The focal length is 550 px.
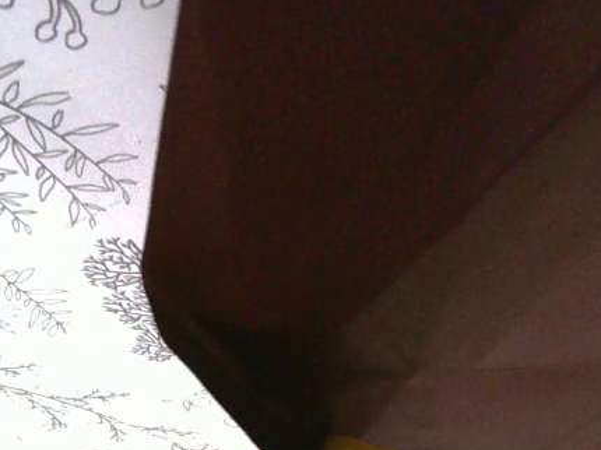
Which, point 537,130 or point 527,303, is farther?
point 527,303

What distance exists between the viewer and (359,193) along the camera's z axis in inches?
3.80

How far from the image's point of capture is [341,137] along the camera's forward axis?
0.090 m

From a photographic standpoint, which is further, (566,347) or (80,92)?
(566,347)

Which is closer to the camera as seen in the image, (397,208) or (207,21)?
(207,21)

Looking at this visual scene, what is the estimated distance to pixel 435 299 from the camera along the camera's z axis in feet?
0.372

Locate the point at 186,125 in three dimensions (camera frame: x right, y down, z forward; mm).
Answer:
(-18, -16, 89)

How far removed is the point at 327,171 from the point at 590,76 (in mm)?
43

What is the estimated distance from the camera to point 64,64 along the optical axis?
8.7 centimetres

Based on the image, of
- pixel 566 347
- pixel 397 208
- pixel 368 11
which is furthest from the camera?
pixel 566 347

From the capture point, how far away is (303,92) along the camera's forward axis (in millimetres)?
84

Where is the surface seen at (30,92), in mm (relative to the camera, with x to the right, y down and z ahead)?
(-43, -21, 89)

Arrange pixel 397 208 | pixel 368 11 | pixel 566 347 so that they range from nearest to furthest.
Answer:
pixel 368 11
pixel 397 208
pixel 566 347

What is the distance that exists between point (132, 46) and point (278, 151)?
2.7 cm

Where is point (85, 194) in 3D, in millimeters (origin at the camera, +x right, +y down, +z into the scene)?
(-41, -6, 104)

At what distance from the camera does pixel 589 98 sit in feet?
0.286

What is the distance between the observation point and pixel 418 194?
97 millimetres

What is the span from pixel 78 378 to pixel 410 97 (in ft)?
0.383

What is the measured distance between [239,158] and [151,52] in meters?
0.021

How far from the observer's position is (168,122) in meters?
0.090

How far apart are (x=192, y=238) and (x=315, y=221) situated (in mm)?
23

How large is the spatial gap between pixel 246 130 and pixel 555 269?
0.229ft

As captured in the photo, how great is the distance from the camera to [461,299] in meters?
0.114
